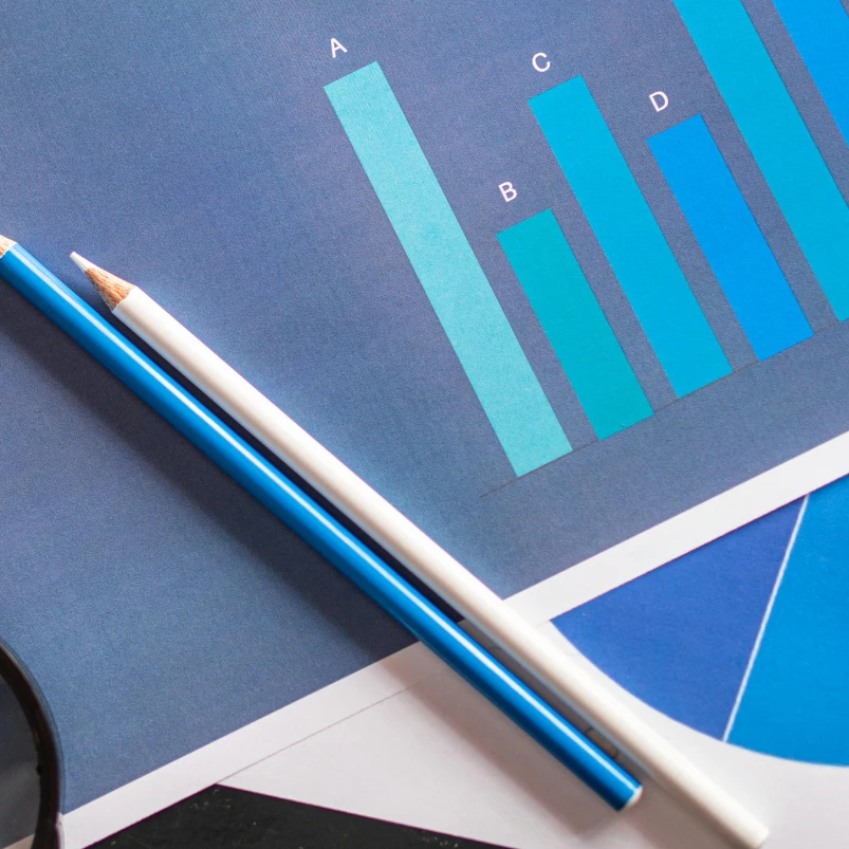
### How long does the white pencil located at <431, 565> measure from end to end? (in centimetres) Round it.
approximately 17 cm

